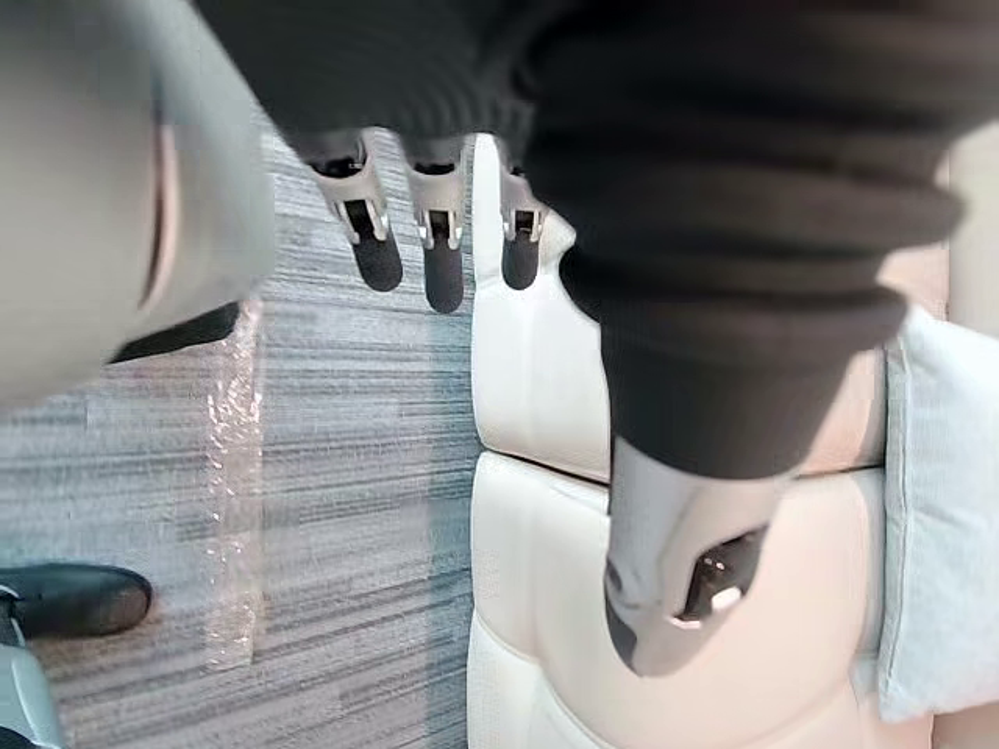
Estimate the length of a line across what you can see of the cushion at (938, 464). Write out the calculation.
Real span: about 37.5 cm
Edges: (938, 322), (938, 710)
Span in pixels = 710 - 322 = 388 px
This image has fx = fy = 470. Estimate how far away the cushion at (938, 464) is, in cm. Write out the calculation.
Distance = focal length * real span / span in pixels = 470 * 37.5 / 388 = 45.4 cm
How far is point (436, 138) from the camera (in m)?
0.077
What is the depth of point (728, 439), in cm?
6.3
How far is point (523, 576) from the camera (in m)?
0.502
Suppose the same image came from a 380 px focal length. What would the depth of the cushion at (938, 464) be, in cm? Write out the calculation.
Distance = focal length * real span / span in pixels = 380 * 37.5 / 388 = 36.7 cm
